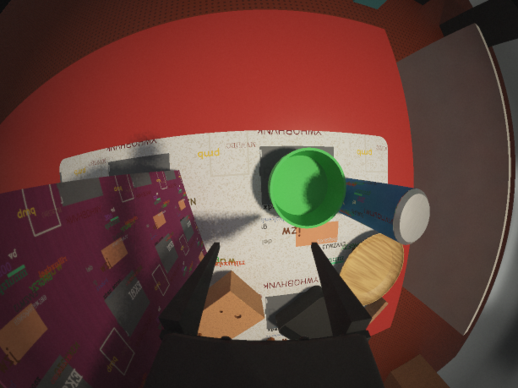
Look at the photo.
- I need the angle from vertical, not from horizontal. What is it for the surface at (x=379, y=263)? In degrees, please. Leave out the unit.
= 90
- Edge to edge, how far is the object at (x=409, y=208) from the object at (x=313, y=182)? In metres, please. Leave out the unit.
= 0.004
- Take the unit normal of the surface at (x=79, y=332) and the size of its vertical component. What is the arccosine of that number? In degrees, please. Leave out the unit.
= 90
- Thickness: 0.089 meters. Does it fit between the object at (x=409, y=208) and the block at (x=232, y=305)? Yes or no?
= Yes.
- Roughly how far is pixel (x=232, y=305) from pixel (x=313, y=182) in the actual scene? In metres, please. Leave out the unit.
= 0.191
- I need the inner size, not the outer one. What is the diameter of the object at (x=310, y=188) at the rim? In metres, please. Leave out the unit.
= 0.086
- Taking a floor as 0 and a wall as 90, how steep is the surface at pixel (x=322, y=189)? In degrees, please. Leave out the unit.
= 2
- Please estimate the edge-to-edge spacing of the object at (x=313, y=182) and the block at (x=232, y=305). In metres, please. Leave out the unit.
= 0.106
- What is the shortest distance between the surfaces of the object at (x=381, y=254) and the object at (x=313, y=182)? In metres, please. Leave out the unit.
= 0.082
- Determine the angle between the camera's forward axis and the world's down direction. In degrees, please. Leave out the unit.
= 9
